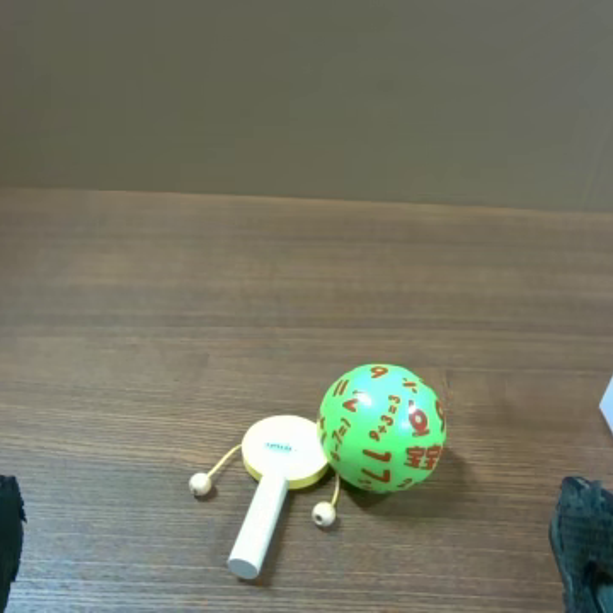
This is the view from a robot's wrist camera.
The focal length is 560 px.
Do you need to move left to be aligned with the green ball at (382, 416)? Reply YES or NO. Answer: NO
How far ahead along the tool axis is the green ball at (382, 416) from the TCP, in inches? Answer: 5.6 inches from the fingertips.
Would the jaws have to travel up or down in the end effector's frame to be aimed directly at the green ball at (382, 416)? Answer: Move down.
